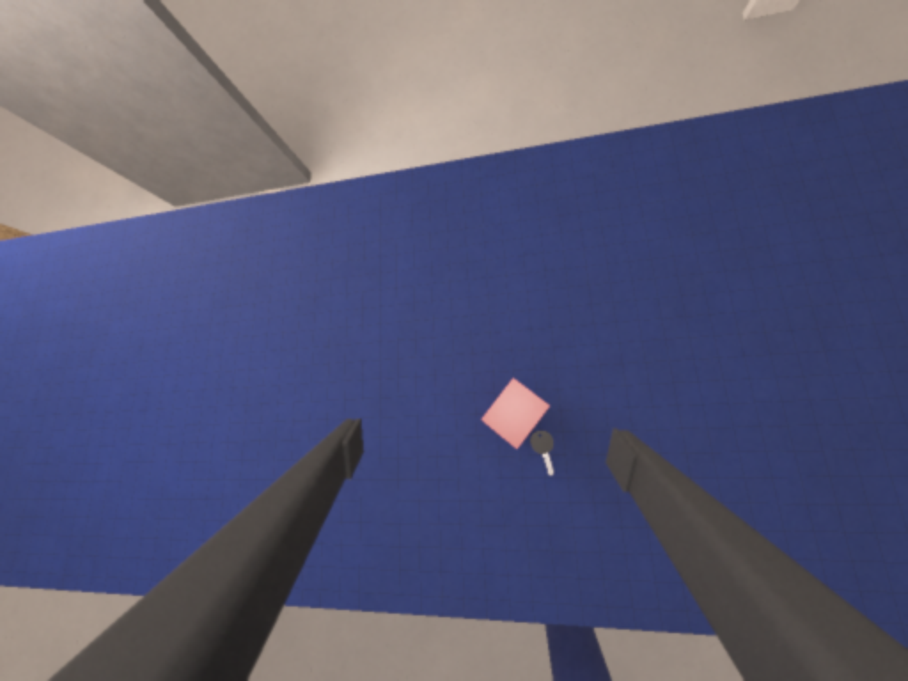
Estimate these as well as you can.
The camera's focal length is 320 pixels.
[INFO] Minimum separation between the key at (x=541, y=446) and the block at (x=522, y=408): 1.1 cm
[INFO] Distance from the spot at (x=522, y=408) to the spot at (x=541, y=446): 8.8 cm
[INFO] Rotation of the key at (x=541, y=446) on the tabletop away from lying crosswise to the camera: 86°
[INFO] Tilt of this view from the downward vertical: 15°
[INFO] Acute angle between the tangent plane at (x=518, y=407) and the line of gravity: 90°
